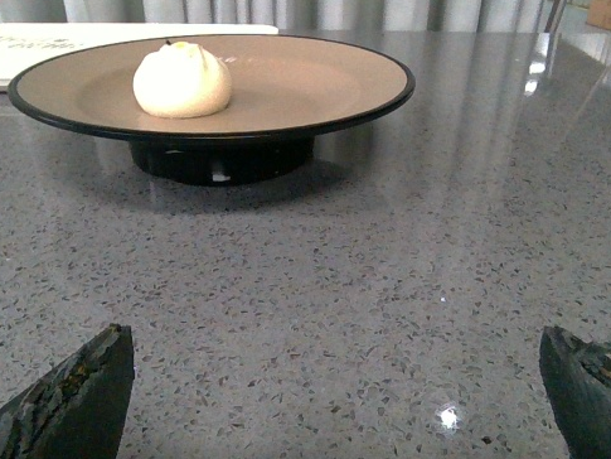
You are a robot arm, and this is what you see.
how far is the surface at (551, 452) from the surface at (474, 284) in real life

7.5 cm

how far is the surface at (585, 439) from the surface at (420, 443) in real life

5.8 cm

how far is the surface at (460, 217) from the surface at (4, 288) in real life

20.5 cm

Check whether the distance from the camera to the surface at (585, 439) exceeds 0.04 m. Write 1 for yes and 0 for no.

1

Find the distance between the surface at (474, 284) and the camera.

20.2 cm

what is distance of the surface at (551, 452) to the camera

13.8 cm

